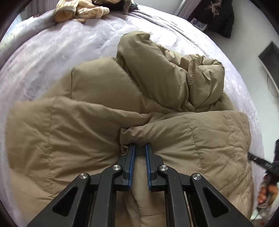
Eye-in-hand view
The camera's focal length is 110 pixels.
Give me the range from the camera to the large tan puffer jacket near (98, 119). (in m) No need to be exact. It's 0.10m away.
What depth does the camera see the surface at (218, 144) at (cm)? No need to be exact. Looks like 13cm.
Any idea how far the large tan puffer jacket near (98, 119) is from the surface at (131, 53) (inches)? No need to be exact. I get 4in.
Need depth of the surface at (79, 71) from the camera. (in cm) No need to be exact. The depth is 11cm.
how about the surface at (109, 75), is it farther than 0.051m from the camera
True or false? true
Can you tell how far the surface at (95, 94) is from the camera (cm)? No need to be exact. Somewhere near 11cm.
